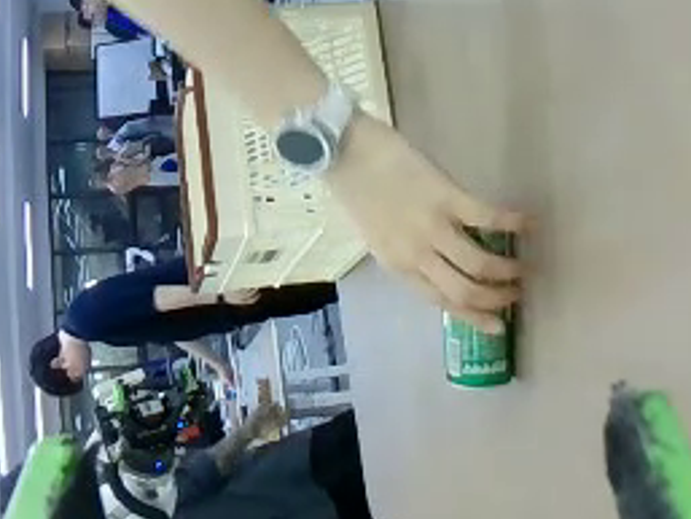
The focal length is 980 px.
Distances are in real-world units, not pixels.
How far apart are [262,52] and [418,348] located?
370 millimetres

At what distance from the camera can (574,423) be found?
0.605 metres

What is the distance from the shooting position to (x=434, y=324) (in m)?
0.881

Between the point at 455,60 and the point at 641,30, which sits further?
the point at 455,60

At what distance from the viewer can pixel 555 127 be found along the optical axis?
0.610 m

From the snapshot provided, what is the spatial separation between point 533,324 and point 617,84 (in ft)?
0.659

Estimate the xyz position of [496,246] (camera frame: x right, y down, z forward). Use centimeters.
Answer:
(10.6, -0.9, 68.2)

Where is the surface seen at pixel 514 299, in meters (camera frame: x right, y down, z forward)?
(0.120, 0.030, 0.686)

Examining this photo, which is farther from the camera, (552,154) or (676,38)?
(552,154)

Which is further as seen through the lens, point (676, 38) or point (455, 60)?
point (455, 60)

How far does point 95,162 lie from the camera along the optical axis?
4720 millimetres

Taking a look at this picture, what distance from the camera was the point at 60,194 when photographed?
471.8cm

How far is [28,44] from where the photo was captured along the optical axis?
4627 millimetres

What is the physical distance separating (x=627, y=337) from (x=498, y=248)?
0.163m

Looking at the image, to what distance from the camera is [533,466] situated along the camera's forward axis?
0.672 metres

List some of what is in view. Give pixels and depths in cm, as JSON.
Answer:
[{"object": "can", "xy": [479, 342], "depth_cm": 69.0}]

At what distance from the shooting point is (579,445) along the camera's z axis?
598 millimetres

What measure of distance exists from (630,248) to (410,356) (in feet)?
1.506
